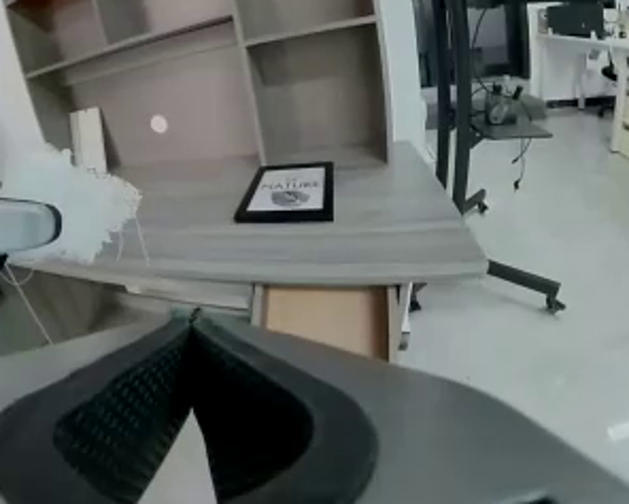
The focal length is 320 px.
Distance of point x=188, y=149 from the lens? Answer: Roughly 30.2in.
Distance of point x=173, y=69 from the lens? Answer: Roughly 24.8in.
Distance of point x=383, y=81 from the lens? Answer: Roughly 21.5in.
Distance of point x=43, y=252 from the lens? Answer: Roughly 5.8in.
